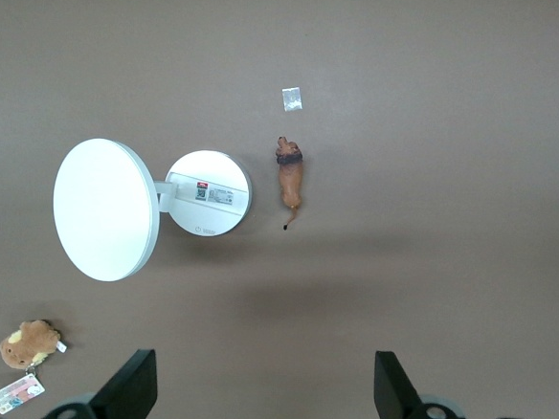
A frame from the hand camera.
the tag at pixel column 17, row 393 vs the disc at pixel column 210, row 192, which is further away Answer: the tag
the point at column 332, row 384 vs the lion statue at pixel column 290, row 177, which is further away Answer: the point at column 332, row 384
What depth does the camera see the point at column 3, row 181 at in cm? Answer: ~55.6 centimetres
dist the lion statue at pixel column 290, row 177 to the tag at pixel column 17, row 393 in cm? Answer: ~55.9 centimetres
